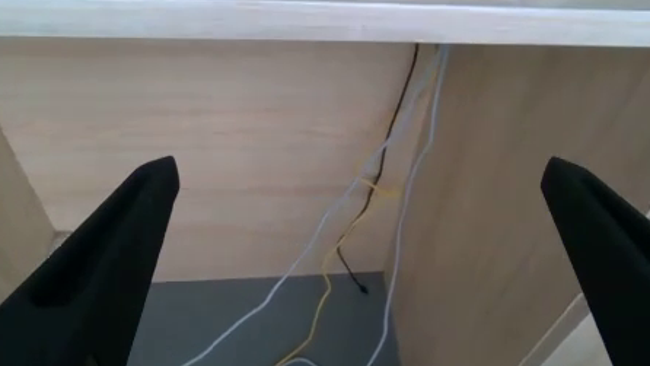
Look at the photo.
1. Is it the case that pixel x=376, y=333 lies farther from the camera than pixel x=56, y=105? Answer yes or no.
Yes
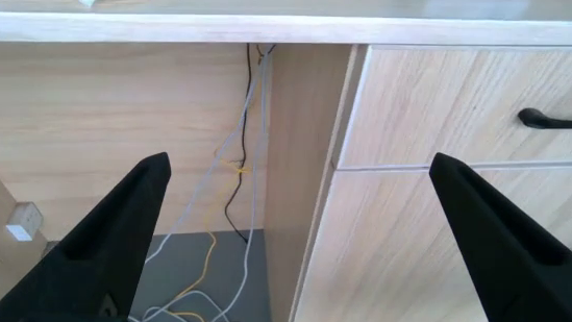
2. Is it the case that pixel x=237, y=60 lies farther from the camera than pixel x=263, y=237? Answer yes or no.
No
